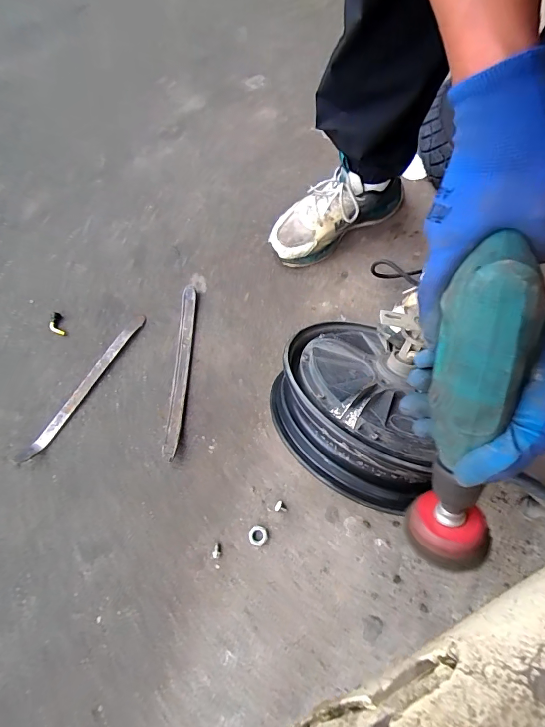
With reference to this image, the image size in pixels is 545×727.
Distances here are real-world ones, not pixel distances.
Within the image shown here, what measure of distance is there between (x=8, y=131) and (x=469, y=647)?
116.9 cm

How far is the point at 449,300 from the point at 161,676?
1.710ft

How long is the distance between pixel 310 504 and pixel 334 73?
52.0 cm

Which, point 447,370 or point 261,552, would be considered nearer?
point 447,370

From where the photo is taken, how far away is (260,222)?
0.70 meters

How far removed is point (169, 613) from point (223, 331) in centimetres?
39.7

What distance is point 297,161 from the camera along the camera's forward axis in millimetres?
740

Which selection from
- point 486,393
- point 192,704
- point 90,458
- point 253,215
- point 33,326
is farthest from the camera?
point 253,215

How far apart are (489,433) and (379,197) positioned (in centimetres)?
46.6

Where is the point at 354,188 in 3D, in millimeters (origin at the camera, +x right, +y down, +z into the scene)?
(125, -266, 587)

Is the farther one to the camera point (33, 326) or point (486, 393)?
point (33, 326)

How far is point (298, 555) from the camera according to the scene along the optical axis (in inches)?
20.01

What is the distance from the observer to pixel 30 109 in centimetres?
96.2

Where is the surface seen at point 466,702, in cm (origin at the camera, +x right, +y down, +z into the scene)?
(9.0, 15.7, 17.9)

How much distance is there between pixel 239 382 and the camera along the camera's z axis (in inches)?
23.71

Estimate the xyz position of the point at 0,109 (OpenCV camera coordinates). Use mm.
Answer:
(-634, -591, 899)

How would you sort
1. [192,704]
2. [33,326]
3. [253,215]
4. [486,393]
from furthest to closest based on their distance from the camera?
1. [253,215]
2. [33,326]
3. [192,704]
4. [486,393]

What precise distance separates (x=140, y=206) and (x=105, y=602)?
63.1 centimetres

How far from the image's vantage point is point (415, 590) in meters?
0.49

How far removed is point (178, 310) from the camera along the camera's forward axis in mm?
637

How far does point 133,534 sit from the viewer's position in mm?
516

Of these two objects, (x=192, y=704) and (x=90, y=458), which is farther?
(x=90, y=458)

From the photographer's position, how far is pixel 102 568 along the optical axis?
500 mm
